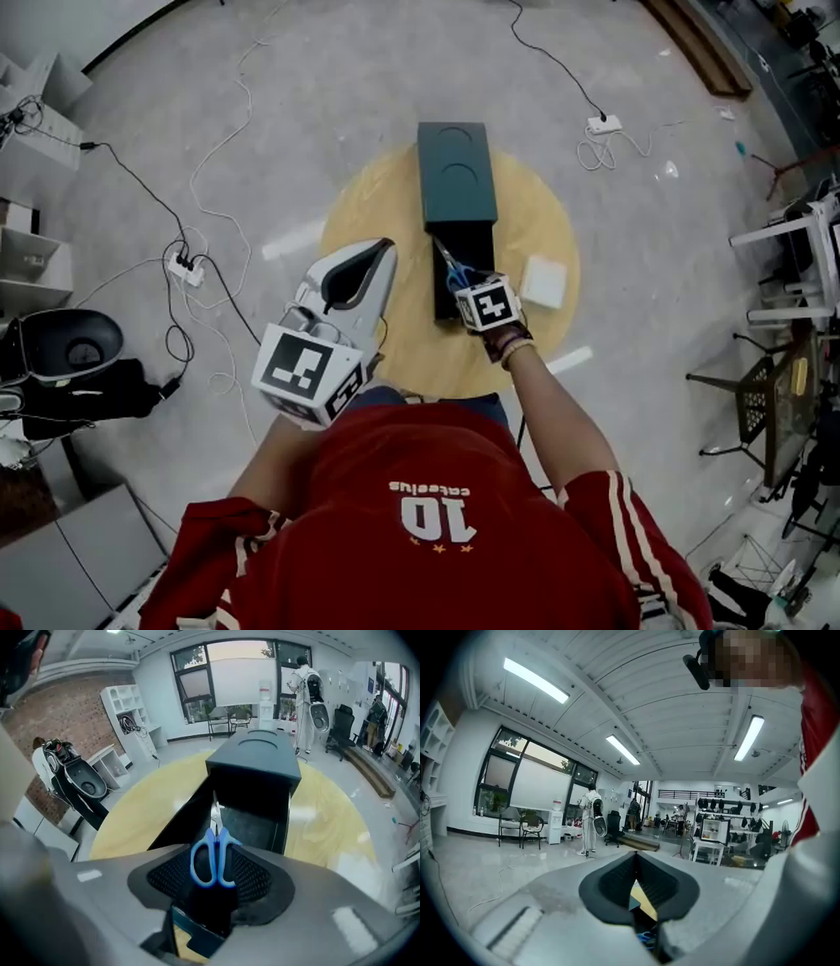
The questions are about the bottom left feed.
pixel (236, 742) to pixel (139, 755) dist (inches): 101
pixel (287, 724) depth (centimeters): 184
